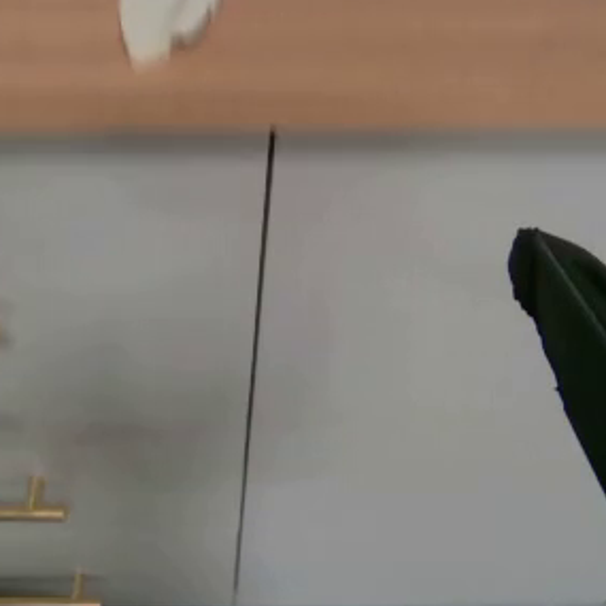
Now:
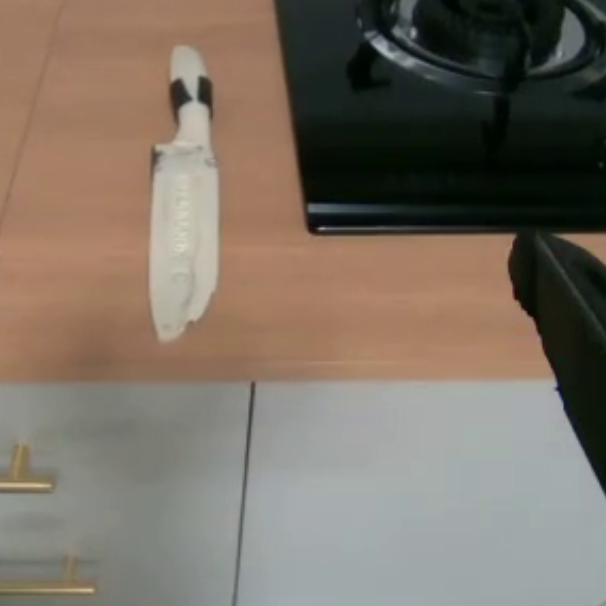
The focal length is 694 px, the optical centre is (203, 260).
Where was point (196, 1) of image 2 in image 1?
out of view
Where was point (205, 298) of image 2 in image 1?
[192, 17]
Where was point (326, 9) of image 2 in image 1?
out of view
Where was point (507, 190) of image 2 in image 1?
out of view
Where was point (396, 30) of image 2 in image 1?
out of view
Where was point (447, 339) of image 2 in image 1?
[567, 74]
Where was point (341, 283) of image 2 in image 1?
[398, 10]
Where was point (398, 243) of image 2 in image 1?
out of view
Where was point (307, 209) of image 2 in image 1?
out of view
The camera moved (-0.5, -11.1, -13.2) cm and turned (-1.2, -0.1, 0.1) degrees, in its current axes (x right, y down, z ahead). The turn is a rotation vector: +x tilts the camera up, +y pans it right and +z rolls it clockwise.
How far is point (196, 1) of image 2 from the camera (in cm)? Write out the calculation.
In image 1: out of view, so can't triangulate
Depth by eye ≈ 55.8 cm
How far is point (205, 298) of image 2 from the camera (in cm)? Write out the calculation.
In image 1: (192, 17)
Lens distortion: small
With the camera's turn undone = (192, 17) rotated by (1.2, 0.1, -0.1) degrees = (193, 1)
Disparity in y = 1 - 298 = -297 px
Pixels from centre = 1 - 260 = -259 px
Depth = (focal length × move down - pixels from centre × move ahead) / disparity = (694 × (-11.1) - (-259) × (-13.2)) / (-297) = (-7703.4 - 3418.8) / (-297) = -11122.2 / (-297) = 37.4 cm
